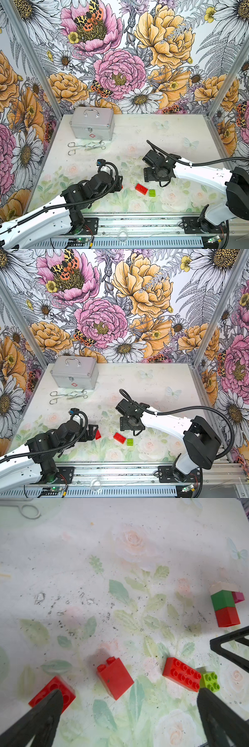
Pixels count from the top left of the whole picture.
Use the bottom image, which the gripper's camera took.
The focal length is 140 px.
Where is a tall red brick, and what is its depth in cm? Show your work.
Position in the image: (114, 681)
Edges: (103, 684), (127, 670)
Span in the image = √((127 - 103)² + (684 - 670)²) = 28 px
Physical span ≈ 3.4 cm
Depth = focal length × physical span / span in the image = 140 × 3.4 / 28 = 17.0 cm
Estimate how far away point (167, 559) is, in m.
0.33
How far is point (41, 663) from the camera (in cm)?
18.0
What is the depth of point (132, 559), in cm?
28.6
